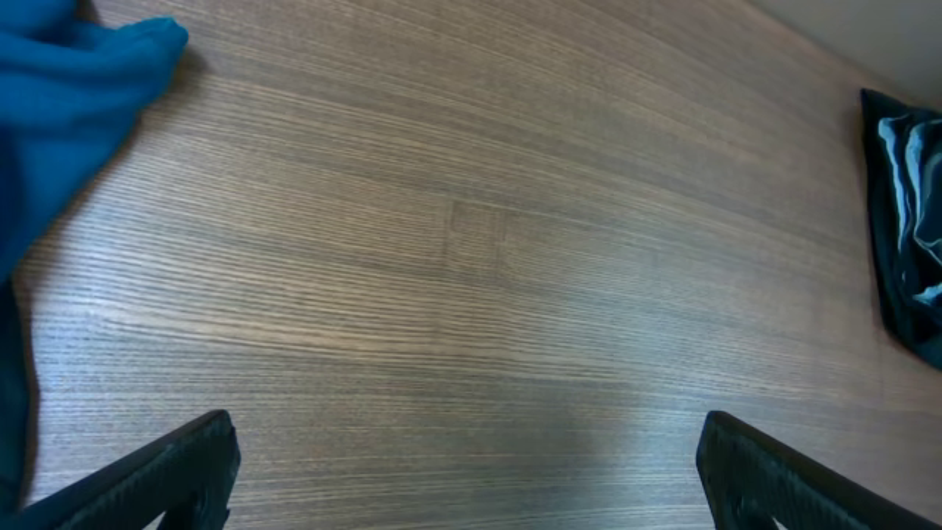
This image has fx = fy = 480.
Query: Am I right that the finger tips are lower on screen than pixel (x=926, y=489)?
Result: No
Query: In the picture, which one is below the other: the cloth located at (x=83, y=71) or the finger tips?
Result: The finger tips
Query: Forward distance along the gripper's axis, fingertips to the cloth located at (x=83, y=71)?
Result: About 0.135 m
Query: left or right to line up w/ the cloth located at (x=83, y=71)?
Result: Left
